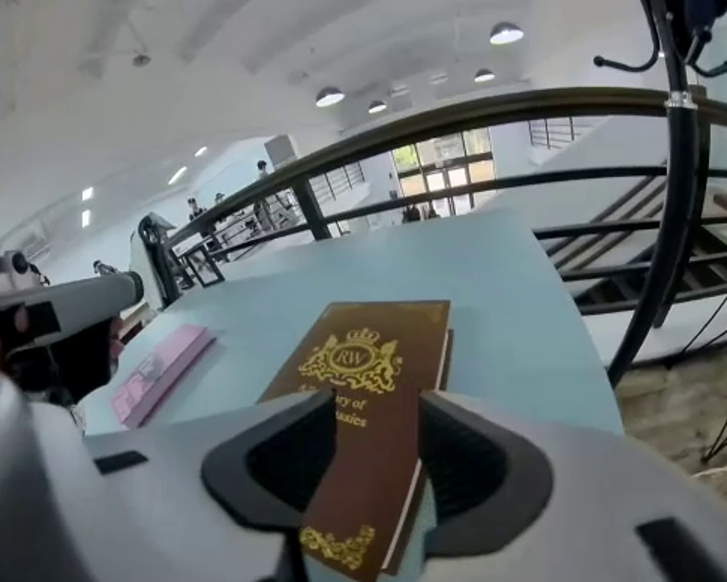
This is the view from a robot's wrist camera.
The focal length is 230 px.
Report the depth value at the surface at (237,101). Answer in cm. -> about 313.4 cm
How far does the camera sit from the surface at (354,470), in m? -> about 0.123 m
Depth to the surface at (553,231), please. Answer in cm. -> about 56.5 cm
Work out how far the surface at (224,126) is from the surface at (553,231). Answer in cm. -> about 489.4 cm
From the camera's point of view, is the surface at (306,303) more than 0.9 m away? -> nope
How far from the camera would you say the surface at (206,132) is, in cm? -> about 287.7 cm
